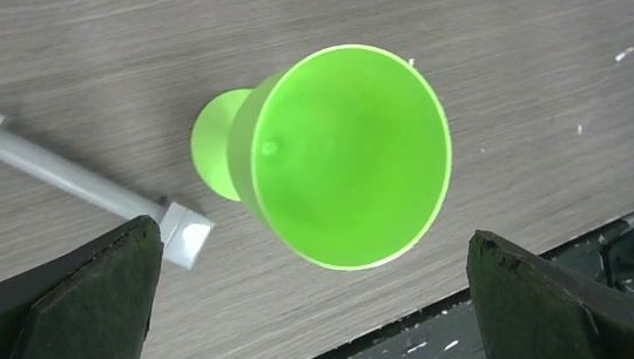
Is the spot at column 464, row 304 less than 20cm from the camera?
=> no
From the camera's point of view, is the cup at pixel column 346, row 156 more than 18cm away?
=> yes
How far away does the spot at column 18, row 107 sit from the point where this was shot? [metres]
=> 0.289
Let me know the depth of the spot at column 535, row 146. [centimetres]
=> 43.6
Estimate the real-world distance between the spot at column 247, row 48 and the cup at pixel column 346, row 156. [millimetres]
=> 127
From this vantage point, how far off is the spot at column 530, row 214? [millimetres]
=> 440
